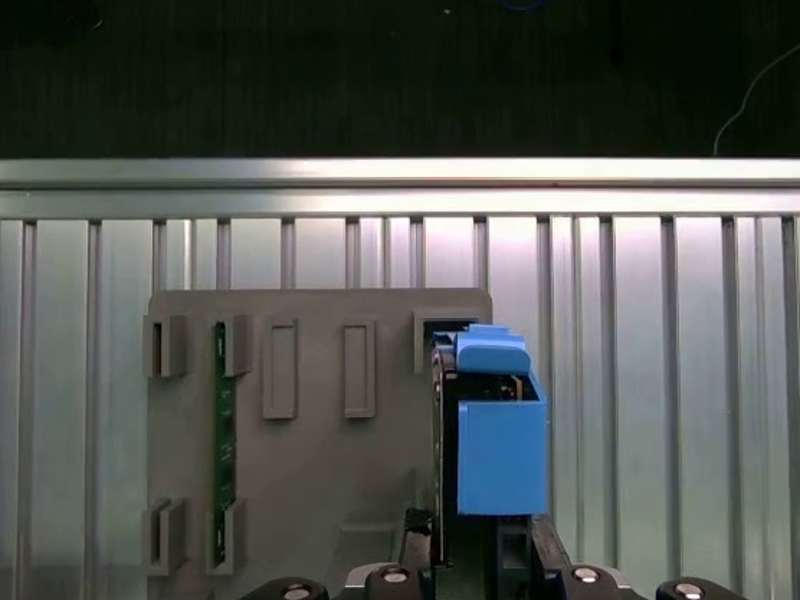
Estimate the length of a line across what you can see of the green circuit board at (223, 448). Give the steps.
Actual size ≈ 13.2 cm
Opposite edges: (223, 560), (225, 325)
Apparent size = √((225 - 223)² + (560 - 325)²) = 235 px
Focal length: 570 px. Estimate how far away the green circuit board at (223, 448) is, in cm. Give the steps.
Depth = focal length · actual size / apparent size = 570 · 13.2 / 235 = 32.0 cm
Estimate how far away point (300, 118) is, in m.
1.160
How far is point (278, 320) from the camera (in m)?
0.331
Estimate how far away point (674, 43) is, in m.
1.193
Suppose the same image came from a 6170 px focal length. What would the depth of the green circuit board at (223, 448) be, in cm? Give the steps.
Depth = focal length · actual size / apparent size = 6170 · 13.2 / 235 = 346.6 cm
